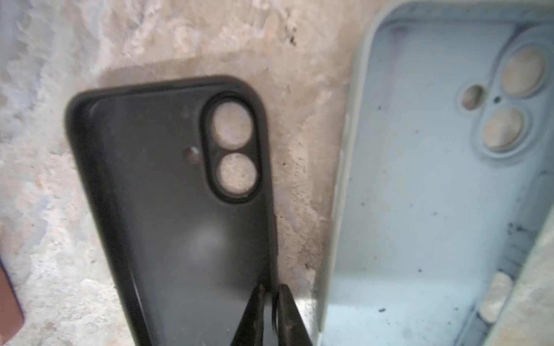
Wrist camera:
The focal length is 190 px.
**Compare the depth of the spot at pixel x=71, y=36 and the spot at pixel x=232, y=321; which is closer to the camera?**
Should be the spot at pixel x=71, y=36.

**Say the depth of the spot at pixel x=65, y=73.**
Its depth is about 75 millimeters.

**What distance separates the spot at pixel x=306, y=112 from the camera?**
Roughly 74 millimeters.

